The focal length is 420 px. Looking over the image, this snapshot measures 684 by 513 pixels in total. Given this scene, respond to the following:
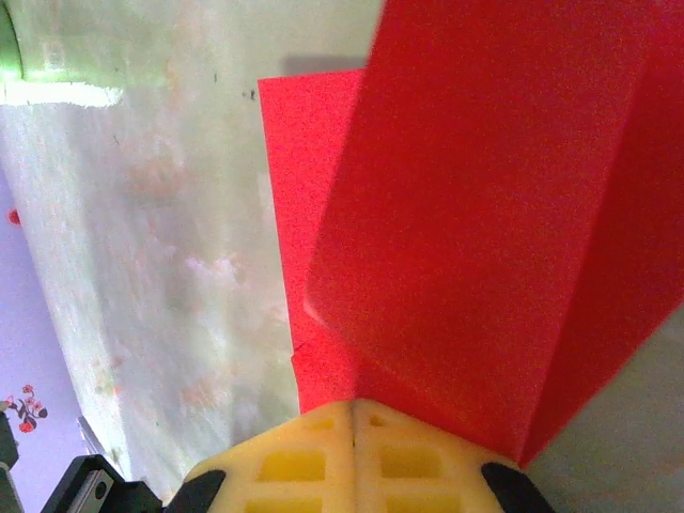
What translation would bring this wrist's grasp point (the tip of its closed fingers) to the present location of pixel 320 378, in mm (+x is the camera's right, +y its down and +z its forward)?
(-8, -8, 4)

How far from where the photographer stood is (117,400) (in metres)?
0.334

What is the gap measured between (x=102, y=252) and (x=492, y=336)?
243 millimetres

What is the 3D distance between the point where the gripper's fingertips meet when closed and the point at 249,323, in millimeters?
47

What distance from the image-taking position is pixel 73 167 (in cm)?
24.0

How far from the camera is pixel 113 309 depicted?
0.848 ft

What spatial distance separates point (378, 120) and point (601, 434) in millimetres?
55

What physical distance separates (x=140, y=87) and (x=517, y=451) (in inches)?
5.91

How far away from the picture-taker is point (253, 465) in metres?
0.065

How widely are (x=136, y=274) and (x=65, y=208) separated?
13.6 centimetres

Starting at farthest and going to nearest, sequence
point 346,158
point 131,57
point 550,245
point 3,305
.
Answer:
point 3,305 → point 131,57 → point 346,158 → point 550,245

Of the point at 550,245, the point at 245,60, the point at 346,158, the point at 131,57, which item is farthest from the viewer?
the point at 131,57

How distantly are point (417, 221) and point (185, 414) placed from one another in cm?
18.1

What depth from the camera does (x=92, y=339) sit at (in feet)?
1.138

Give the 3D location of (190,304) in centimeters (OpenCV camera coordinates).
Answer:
(-5.8, 1.8, 15.7)

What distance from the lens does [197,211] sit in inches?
5.16

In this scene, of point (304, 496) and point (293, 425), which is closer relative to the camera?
point (304, 496)

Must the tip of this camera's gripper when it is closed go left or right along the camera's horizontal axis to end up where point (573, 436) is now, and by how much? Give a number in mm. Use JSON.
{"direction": "right", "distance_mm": 31}

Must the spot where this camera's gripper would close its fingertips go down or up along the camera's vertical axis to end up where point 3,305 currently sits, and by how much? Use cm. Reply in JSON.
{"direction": "down", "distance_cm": 3.0}

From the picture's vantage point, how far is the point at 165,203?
0.150 metres

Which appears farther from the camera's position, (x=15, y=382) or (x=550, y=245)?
(x=15, y=382)

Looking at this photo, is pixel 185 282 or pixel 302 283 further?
pixel 185 282

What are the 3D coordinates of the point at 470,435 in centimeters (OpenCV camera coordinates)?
(2.1, 3.0, 7.0)

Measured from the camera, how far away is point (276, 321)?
0.113 meters

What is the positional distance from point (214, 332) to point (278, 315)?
0.047 metres

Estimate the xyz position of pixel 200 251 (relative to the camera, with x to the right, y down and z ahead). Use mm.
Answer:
(-48, -2, 138)

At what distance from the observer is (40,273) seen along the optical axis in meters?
0.512
